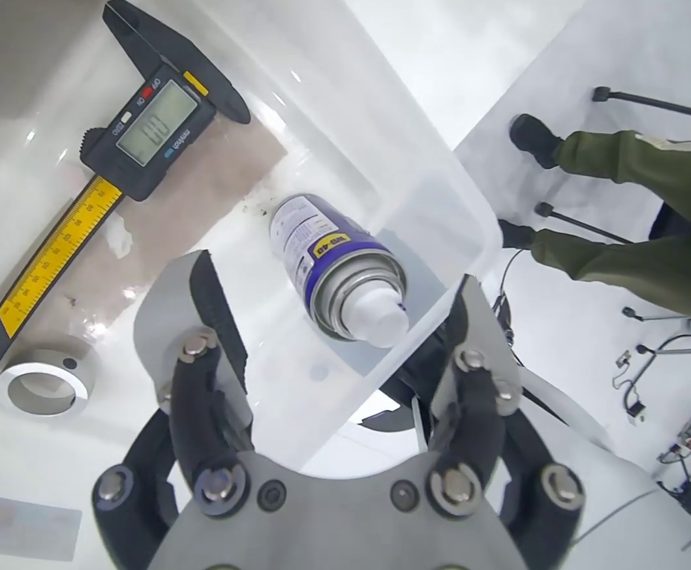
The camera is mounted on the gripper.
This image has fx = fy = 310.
Checking: how far is the spray can at (338, 267) from my camera right now?
A) 6.2cm
B) 3.3cm
C) 11.8cm
D) 1.7cm
C) 11.8cm

Depth of the digital caliper at (117, 177) from the viewer?
A) 8.9cm
B) 5.4cm
C) 14.4cm
D) 23.5cm
C) 14.4cm

how far between the spray can at (338, 267) and the digital caliper at (117, 177)
A) 39.5cm
B) 11.8cm
C) 21.6cm
D) 72.3cm
B) 11.8cm

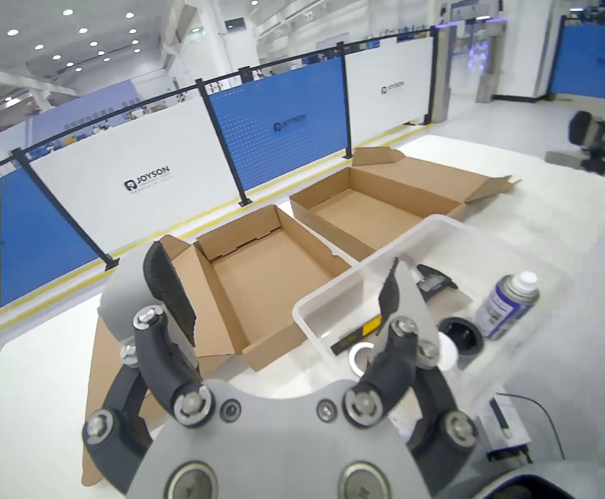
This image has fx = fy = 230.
Checking: how far is the spray can at (509, 302) from my camera right now?
A) 24.9cm
B) 7.9cm
C) 14.0cm
A) 24.9cm

Depth of the bin at (439, 227) from the viewer?
A) 20.9cm
B) 37.4cm
C) 6.5cm
D) 11.7cm
B) 37.4cm

how far between the bin at (439, 227) and the spot at (506, 173)
A) 44.1cm
B) 75.0cm
A) 44.1cm

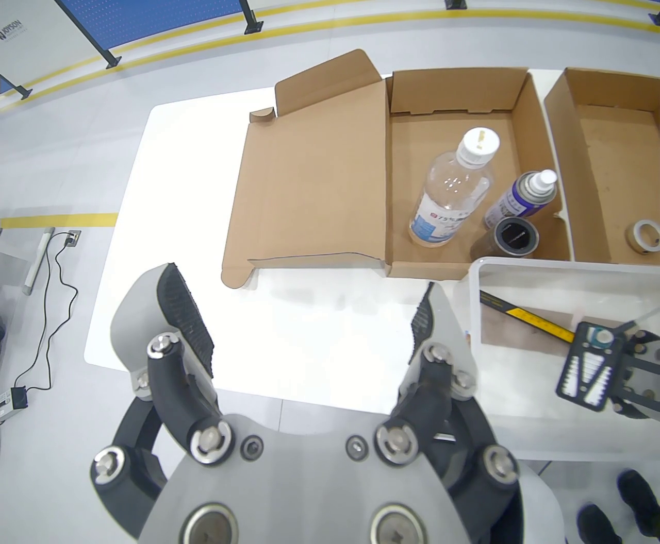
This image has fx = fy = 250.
Checking: how far is the spray can at (521, 198) from my camera right now?
A) 40.1cm
B) 27.7cm
B) 27.7cm

Depth of the yellow ruler at (521, 313) from the viewer?
A) 130.0cm
B) 15.7cm
C) 31.8cm
D) 64.3cm
C) 31.8cm

how far between the black cylinder at (515, 238) and the spray can at (521, 198)
A) 4.9cm
B) 2.4cm
A) 4.9cm

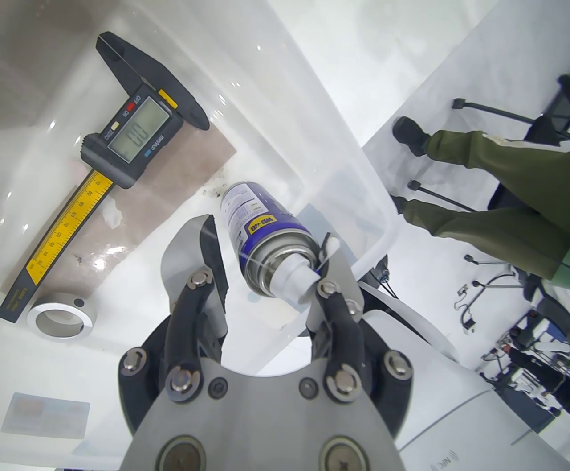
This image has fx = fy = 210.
Checking: how far is the blue spray can at (258, 223) from my camera right now?
A) 11.6cm
B) 6.4cm
C) 2.0cm
D) 3.6cm
A) 11.6cm

Depth of the spot at (133, 311) from the viewer?
A) 13.7cm
B) 20.3cm
C) 9.3cm
D) 29.9cm
B) 20.3cm

how far between the blue spray can at (258, 223) and the spot at (242, 76)
A) 5.2cm
B) 22.3cm
C) 45.9cm
D) 10.8cm
D) 10.8cm

